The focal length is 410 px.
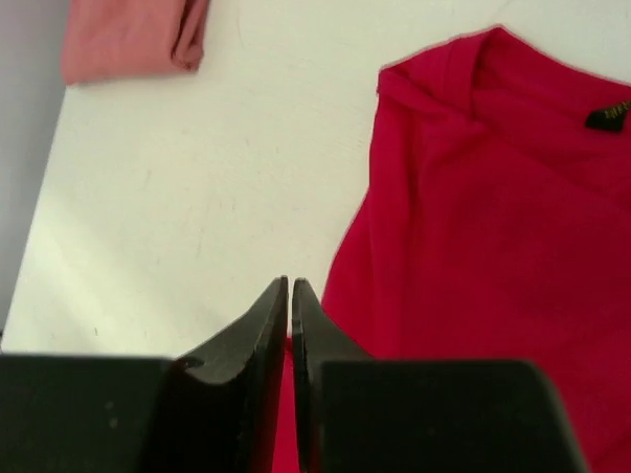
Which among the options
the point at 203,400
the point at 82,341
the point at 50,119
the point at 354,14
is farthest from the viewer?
the point at 50,119

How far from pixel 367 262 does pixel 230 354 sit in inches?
7.70

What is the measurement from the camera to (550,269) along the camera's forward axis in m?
0.20

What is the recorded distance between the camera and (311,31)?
1.030 ft

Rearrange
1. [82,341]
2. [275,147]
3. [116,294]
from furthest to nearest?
[82,341] > [116,294] > [275,147]

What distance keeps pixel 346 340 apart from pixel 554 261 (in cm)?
16.2

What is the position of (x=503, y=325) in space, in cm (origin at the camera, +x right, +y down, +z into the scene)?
(10.0, 4.7, 21.7)

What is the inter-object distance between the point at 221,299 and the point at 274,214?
0.311 feet

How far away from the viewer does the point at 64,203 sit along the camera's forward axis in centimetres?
55.2

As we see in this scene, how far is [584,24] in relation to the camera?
0.21 m

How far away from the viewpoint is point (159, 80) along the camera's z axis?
42.9 centimetres

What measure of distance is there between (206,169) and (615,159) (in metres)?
0.30

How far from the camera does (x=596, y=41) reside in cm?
20.8

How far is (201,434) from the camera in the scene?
4.2cm

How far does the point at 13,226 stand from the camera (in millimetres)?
642

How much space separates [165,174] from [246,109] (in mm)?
122

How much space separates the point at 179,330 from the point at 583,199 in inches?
13.48

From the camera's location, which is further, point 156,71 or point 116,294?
point 116,294

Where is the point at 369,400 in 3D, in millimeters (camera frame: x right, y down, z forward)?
(4, 12, 31)

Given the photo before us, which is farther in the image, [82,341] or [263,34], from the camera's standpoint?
[82,341]

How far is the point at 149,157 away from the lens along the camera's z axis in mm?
433

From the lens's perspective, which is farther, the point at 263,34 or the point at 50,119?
the point at 50,119

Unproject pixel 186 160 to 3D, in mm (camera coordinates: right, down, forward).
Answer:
(-125, -74, 396)
